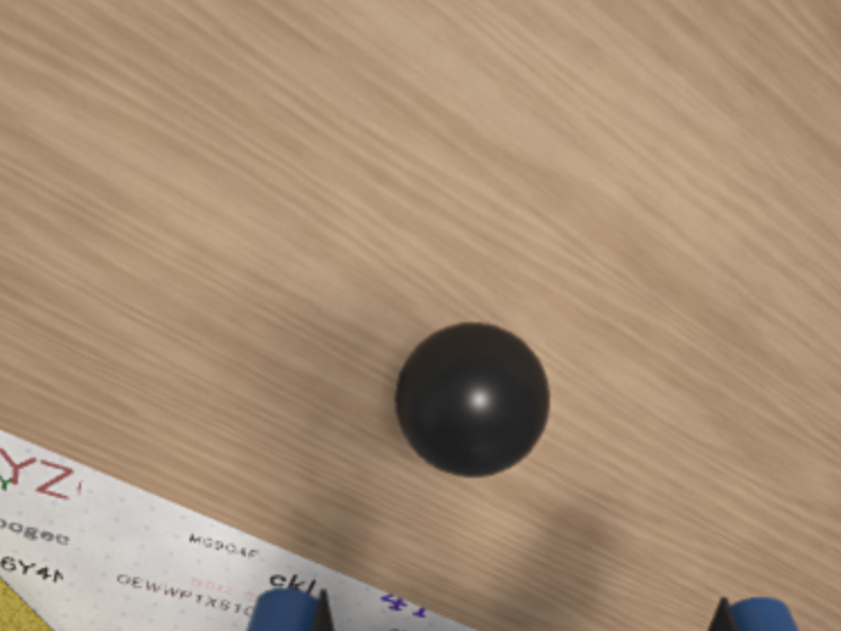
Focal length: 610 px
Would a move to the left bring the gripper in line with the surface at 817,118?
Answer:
no
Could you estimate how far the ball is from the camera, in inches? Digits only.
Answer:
5.4
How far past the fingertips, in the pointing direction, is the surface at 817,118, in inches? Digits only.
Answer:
3.3
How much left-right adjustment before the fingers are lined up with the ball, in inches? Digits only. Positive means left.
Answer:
0.4
